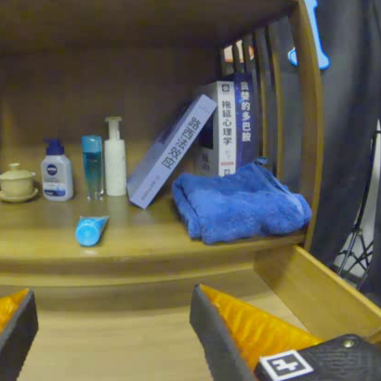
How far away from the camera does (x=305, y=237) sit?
0.418 m

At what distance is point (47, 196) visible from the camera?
0.580 metres

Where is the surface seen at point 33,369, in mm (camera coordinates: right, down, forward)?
(-175, 264, 281)

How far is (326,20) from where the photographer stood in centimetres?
76.9

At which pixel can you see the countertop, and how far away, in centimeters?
[35, 227], 43.2 centimeters

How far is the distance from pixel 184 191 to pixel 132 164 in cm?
25.7

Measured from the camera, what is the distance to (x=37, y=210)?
0.519 meters

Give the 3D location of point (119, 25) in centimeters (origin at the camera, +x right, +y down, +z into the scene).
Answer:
(-10.9, -33.6, 45.5)

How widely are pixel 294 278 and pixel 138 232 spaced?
25.3 cm

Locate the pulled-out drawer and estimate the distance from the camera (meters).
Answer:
(110, 352), 0.341 meters

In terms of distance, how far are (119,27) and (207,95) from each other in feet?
0.726

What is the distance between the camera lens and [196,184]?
479 millimetres

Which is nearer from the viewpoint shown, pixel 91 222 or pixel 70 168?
pixel 91 222

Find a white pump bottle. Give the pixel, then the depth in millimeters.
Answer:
(116,157), 622 millimeters

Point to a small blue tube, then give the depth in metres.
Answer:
(91, 229), 0.383 metres

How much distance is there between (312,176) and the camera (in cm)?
41.5

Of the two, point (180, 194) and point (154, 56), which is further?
point (154, 56)

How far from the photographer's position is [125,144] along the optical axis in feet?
2.214

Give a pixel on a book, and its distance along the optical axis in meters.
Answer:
[170, 151], 0.532 meters

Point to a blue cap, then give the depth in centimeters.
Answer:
(56, 148), 57.3 centimeters

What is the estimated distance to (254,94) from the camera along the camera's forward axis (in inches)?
20.69

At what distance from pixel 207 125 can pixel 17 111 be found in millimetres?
432

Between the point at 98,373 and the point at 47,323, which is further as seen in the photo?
the point at 47,323
